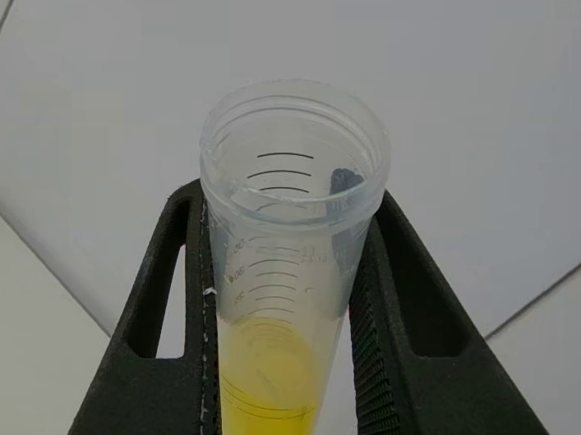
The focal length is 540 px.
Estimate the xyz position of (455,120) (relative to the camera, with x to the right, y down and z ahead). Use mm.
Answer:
(88, -52, 299)

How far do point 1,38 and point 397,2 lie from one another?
29.3 centimetres

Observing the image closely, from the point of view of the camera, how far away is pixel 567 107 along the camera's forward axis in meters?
0.281

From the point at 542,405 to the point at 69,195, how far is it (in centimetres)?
34.7

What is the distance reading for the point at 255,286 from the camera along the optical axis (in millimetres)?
107

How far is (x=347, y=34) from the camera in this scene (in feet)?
1.007

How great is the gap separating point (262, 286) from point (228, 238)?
0.012 metres

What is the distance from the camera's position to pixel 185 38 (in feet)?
1.114

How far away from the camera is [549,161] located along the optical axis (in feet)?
0.950

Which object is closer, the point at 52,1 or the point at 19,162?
the point at 52,1

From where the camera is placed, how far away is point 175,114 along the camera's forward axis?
0.355m

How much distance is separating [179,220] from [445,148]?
22.1cm

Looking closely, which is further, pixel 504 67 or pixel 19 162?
pixel 19 162

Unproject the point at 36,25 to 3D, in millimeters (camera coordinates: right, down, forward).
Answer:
(-186, -141, 373)

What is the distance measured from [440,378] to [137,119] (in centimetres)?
32.5

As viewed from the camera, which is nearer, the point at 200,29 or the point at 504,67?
the point at 504,67

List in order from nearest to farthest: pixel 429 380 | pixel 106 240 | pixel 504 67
pixel 429 380 < pixel 504 67 < pixel 106 240

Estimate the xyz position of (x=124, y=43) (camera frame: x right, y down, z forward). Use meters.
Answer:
(-0.114, -0.119, 0.355)

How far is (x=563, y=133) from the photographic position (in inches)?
11.19

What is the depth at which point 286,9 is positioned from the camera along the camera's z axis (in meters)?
0.315

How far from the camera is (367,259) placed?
10.8 centimetres

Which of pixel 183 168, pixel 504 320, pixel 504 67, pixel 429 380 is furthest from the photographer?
pixel 183 168

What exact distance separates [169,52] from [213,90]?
40 millimetres
